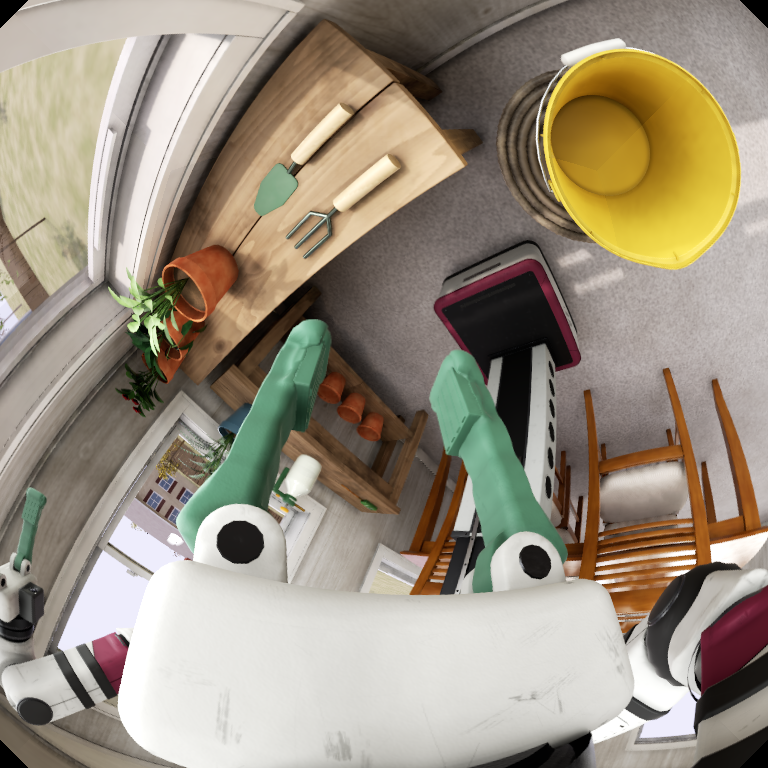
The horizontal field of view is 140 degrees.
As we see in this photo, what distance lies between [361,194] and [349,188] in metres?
0.02

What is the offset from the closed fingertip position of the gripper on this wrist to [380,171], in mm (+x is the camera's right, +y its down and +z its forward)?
(-4, -267, 209)

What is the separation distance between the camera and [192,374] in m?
1.06

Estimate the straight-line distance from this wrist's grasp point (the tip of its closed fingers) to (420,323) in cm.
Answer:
126.4

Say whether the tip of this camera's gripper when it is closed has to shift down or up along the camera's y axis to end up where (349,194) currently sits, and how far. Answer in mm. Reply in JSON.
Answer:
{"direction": "up", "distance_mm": 255}

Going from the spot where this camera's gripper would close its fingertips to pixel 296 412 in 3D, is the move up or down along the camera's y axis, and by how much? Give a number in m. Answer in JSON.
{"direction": "down", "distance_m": 0.017}

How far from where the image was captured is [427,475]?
210.0cm

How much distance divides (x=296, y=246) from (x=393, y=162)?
234mm

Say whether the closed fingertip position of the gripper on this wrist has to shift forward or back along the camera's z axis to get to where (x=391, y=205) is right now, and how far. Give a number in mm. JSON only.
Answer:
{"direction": "forward", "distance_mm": 265}

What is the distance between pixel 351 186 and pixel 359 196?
19 millimetres

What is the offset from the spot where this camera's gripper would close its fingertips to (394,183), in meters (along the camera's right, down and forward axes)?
(0.015, -0.268, 0.238)

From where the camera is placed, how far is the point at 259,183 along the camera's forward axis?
42.9 cm

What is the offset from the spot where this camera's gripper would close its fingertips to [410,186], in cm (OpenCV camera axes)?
(3.6, -26.1, 23.5)

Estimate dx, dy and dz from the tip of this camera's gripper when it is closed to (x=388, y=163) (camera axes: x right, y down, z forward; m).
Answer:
(0.006, -0.272, 0.197)

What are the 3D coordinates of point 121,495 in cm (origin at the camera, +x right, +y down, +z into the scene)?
(-95.3, 40.5, 81.4)

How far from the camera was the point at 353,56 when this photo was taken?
24.5 cm

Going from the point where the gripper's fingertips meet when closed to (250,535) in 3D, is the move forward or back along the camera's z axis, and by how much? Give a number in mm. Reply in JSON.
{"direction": "back", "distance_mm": 84}

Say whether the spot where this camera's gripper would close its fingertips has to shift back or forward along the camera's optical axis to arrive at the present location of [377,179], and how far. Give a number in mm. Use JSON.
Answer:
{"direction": "forward", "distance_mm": 221}

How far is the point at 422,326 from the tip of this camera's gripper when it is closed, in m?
1.27

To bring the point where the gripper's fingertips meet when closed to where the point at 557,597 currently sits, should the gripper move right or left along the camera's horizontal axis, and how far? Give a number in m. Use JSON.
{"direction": "right", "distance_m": 0.031}
